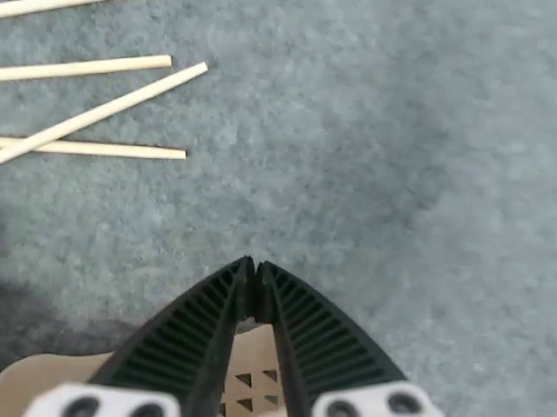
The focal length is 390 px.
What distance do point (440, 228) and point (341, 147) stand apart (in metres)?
0.08

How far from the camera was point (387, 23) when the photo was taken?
0.23 metres

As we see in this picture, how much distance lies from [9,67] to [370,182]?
0.20 meters

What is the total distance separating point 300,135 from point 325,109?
0.071 feet

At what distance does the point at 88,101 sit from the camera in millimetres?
197

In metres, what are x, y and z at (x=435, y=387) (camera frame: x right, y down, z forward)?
(0.096, 0.115, 0.255)

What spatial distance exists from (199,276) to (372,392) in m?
0.15

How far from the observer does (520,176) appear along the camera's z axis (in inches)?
10.15

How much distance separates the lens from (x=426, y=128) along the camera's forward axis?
0.24 meters

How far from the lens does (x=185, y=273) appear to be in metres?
0.21

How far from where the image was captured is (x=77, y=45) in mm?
194

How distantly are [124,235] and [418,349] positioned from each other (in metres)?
0.19

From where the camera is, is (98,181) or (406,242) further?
(406,242)

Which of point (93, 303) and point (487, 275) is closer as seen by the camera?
point (93, 303)

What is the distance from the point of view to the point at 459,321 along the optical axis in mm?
255

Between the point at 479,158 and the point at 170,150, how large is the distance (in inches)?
7.40

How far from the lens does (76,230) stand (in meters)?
0.20

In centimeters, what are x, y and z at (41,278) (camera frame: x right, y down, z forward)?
(-12.3, 3.5, 19.7)

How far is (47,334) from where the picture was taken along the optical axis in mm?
199

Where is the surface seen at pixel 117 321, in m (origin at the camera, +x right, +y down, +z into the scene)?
(-0.089, 0.059, 0.207)
